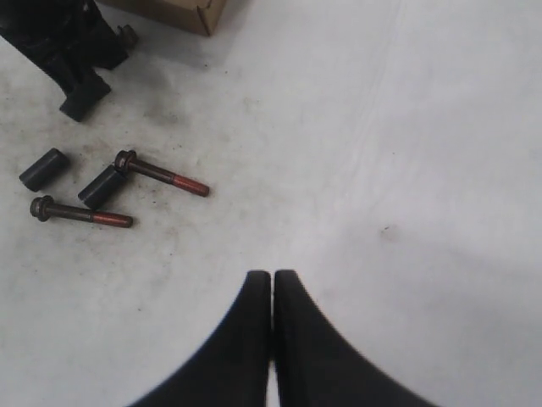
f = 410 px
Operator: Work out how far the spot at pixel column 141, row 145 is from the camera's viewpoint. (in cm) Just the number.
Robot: 33.4
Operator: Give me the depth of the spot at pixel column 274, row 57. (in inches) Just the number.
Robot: 13.6
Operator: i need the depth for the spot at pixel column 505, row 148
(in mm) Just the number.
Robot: 319
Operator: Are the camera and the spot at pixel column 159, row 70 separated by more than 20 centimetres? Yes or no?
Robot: Yes.
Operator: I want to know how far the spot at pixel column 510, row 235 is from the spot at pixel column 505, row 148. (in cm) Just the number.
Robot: 6.6
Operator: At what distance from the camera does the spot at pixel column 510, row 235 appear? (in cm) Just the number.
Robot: 30.6
